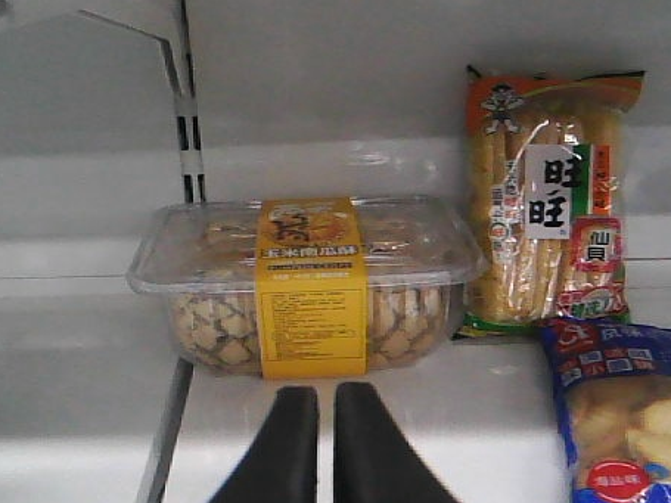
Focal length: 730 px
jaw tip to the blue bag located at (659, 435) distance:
33.7 cm
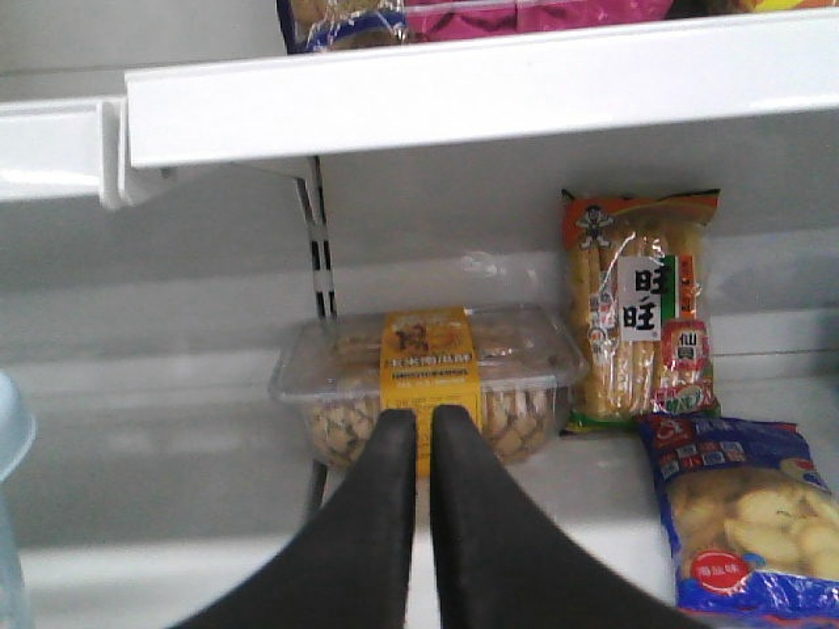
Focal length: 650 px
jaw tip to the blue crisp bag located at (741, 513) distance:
35.0 cm
